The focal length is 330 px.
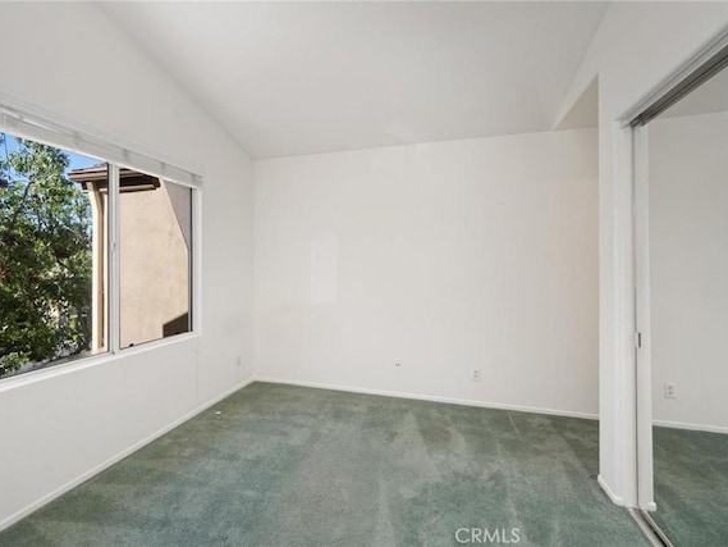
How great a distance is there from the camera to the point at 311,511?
177 cm

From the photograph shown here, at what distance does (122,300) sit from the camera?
7.91 ft

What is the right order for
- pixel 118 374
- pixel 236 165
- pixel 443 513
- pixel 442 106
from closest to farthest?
pixel 443 513 → pixel 118 374 → pixel 442 106 → pixel 236 165

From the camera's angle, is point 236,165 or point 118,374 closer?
point 118,374

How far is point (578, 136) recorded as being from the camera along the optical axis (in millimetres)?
2999

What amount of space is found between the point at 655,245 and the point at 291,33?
2504mm

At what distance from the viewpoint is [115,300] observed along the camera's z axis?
234 cm

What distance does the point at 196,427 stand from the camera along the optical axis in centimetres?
270

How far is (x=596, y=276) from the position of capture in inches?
118

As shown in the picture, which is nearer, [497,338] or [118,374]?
[118,374]

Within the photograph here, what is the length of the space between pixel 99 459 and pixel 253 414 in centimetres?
114

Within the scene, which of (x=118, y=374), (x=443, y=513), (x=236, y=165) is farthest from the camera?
(x=236, y=165)

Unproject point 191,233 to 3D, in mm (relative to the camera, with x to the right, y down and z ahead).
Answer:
(-1632, -374, 3068)

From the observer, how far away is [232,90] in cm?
279

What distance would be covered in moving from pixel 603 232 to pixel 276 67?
253cm

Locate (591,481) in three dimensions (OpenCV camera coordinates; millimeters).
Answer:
(1380, 1261, 2077)

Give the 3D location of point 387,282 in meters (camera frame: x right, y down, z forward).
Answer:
(0.23, 0.09, 3.48)

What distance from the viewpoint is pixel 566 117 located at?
272cm

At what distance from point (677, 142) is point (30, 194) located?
3399 mm

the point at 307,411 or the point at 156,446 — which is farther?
the point at 307,411

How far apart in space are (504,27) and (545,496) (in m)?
2.80

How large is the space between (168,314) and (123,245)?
718 mm

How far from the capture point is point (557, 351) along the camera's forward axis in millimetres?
3072
